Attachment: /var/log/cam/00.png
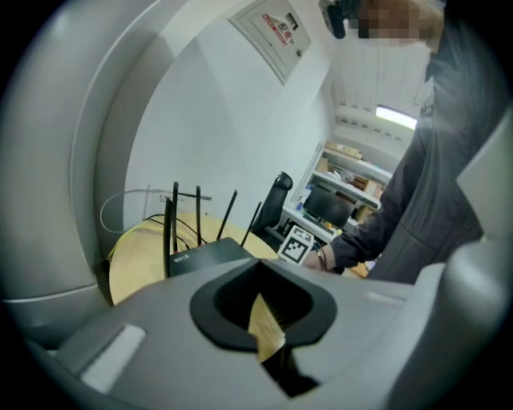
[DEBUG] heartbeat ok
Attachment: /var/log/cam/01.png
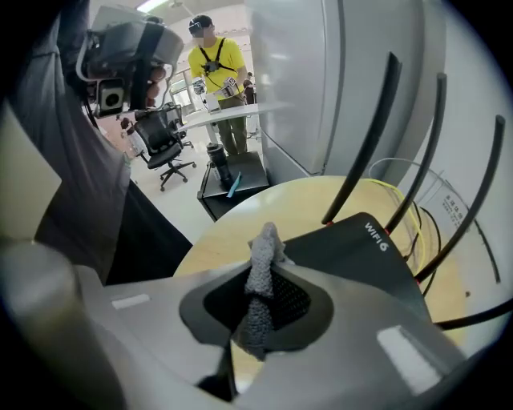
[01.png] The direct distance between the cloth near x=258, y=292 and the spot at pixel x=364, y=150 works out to 15 cm.
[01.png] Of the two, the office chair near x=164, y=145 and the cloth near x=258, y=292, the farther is the office chair.
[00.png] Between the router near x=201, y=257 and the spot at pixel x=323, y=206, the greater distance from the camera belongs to the spot at pixel x=323, y=206.
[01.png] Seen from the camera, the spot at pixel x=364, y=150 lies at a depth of 8 cm.
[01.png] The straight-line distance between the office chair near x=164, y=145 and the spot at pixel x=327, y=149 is 217 cm.
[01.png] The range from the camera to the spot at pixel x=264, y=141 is 65 cm.
